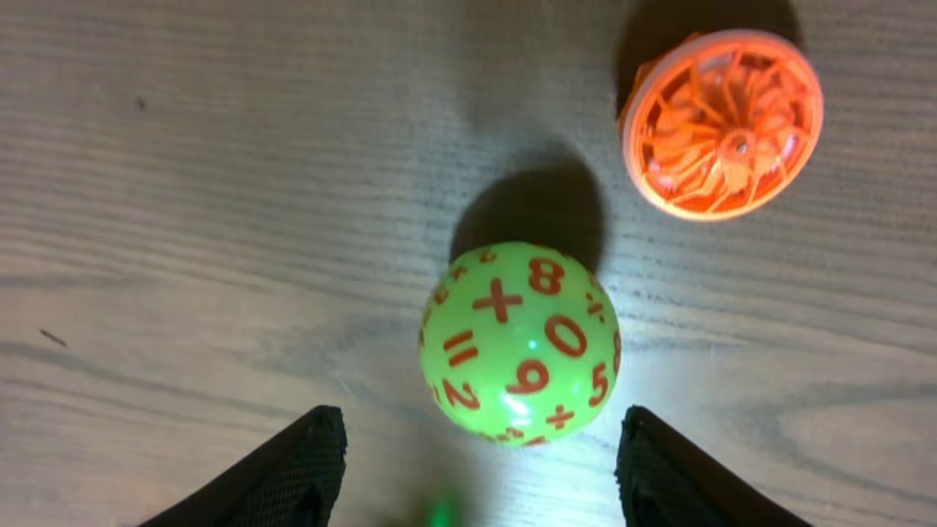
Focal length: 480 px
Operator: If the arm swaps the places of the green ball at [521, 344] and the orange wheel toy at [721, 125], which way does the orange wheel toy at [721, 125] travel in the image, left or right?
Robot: left
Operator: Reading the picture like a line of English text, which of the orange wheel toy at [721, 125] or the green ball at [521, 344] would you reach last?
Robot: the orange wheel toy
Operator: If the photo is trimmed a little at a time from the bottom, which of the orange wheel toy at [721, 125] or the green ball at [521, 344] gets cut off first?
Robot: the green ball
